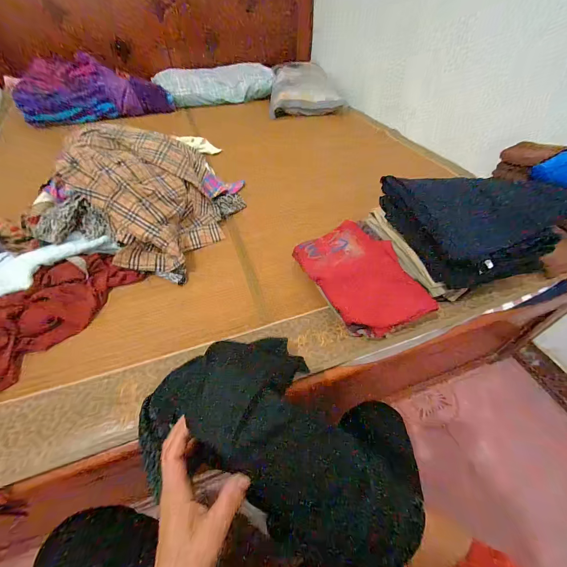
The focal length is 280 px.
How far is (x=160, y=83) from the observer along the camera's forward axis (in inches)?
57.23

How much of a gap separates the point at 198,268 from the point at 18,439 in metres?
0.443

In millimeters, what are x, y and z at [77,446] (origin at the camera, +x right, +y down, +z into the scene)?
(-352, 278, 475)

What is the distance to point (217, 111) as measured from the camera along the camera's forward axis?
157.9 centimetres

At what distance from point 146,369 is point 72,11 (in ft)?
5.833

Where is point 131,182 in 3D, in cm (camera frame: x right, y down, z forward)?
(-36.0, -24.0, 65.9)

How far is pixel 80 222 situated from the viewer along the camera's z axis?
678mm

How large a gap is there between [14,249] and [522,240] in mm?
1222

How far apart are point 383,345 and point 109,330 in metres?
0.591

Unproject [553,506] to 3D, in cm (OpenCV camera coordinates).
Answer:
(75.4, 62.3, 77.7)

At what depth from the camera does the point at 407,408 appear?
3.103ft

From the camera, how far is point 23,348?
551mm

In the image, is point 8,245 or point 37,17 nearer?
point 8,245

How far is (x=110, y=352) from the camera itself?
586 millimetres

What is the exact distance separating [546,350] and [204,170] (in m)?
1.291

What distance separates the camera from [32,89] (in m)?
1.265

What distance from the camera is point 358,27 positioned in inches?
56.44

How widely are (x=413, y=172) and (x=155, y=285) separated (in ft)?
3.493

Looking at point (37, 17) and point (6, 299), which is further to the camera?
point (37, 17)

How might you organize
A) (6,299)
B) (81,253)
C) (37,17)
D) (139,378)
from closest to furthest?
(139,378)
(6,299)
(81,253)
(37,17)

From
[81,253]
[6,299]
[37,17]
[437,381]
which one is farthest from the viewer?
[37,17]

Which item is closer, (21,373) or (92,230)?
(21,373)

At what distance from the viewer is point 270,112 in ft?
4.765
